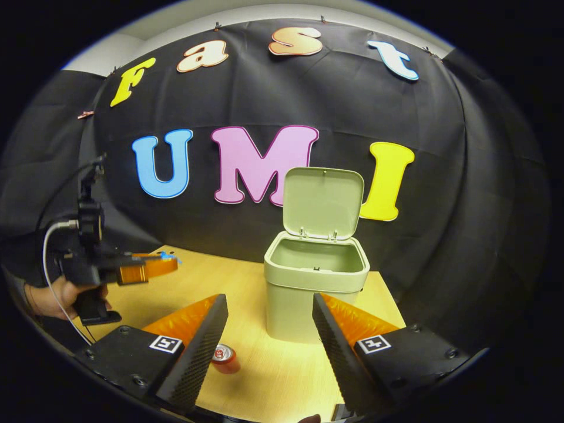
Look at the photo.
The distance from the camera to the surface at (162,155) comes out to 0.61 m.
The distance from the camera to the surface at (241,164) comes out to 0.61 m.
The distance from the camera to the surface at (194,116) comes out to 0.55 m.
